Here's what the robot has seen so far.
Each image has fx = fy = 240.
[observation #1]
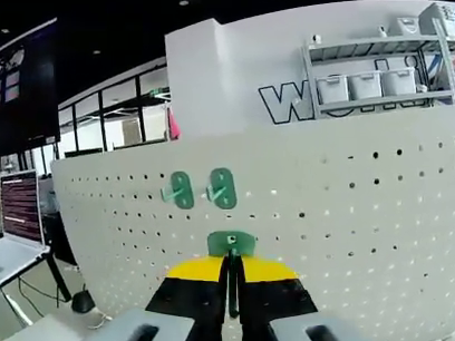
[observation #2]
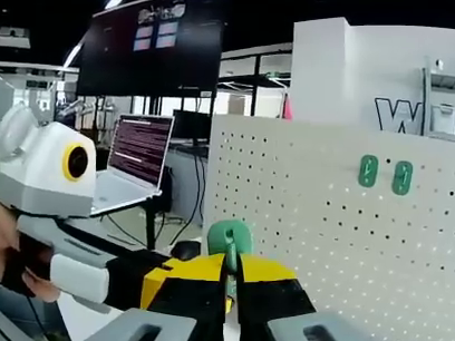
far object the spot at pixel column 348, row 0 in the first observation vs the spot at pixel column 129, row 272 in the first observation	The spot at pixel column 348, row 0 in the first observation
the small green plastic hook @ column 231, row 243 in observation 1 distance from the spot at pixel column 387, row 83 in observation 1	2.294 m
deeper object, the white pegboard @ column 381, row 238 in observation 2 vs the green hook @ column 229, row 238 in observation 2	The white pegboard
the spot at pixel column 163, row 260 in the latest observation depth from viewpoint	0.139 m
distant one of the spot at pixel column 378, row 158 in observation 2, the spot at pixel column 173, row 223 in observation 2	The spot at pixel column 173, row 223 in observation 2
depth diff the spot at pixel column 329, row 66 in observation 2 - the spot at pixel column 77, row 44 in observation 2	-1.053 m
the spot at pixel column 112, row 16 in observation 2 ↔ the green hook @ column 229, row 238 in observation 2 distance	0.898 m
